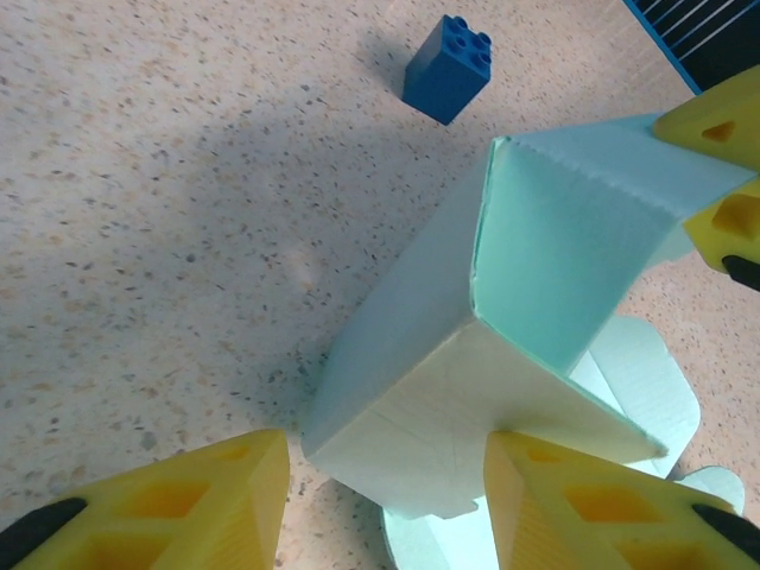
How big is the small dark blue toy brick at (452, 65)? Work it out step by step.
Real size ≈ 4.9 cm
Endpoints: (421, 110), (476, 33)
Size in the image = √((476 − 421)² + (110 − 33)²) = 95 px
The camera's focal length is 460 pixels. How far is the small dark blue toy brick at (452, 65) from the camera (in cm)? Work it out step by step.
Depth = focal length × real size ÷ size in the image = 460 × 4.9 ÷ 95 = 23.7 cm
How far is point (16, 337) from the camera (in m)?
0.132
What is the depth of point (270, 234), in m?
0.186
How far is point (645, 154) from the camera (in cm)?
10.4
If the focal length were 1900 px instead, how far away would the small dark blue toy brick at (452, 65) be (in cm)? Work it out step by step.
Depth = focal length × real size ÷ size in the image = 1900 × 4.9 ÷ 95 = 98.0 cm
